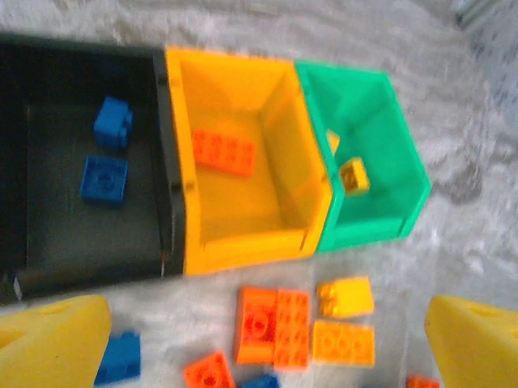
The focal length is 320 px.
Query: Is the black bin seen at (73, 234) left or right of the gripper, and by how much? Measure in millimetres. Count right as positive.
Result: -156
Query: By how much should the gripper move forward to bring its tips level with the black bin seen at (73, 234)? Measure in millimetres.
Result: 144
